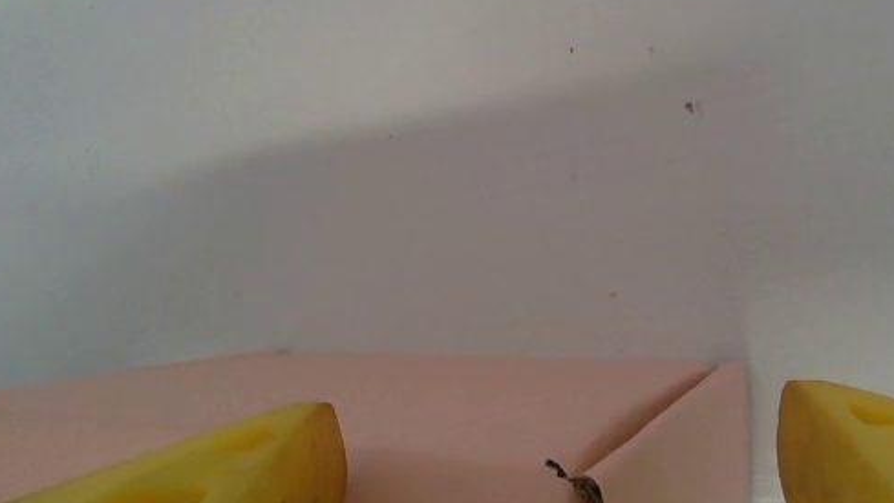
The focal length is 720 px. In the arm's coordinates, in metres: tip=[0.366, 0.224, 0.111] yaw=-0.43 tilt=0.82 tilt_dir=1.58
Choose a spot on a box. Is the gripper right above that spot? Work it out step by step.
Box: at (465, 450)
Going straight down, the gripper lands at: (645, 403)
Error right in the picture ~ -0.014 m
Error up in the picture ~ -0.004 m
Picture right, in the arm's axes = (cos(yaw), sin(yaw)) = (cos(-0.43), sin(-0.43)) = (0.909, -0.417)
Picture up, in the arm's axes = (-sin(yaw), cos(yaw)) = (0.417, 0.909)
Move = error right * picture right + error up * picture up = -0.014 * (0.909, -0.417) + (-0.004) * (0.417, 0.909) = (-0.014, 0.002) m
New position = tip + move = (0.366, 0.224) + (-0.014, 0.002) = (0.352, 0.226) m
Length of the move = sqrt((-0.014)**2 + 0.002**2) = 0.014 m
Lined up (within 0.02 m)? 0.014 < 0.02, so yes
